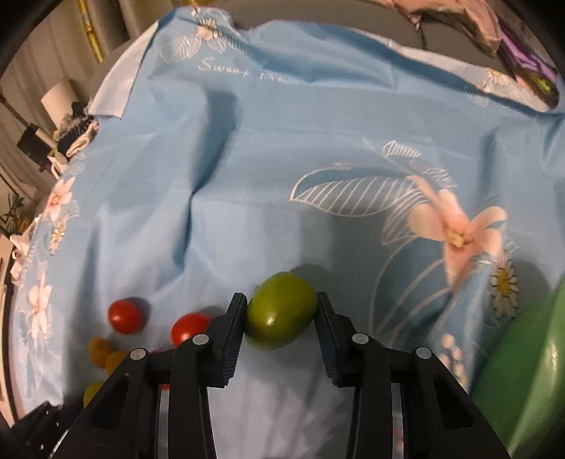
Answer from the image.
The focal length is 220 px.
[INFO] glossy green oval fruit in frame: 1.
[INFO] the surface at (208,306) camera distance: 139 mm.
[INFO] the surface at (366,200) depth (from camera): 133 mm.
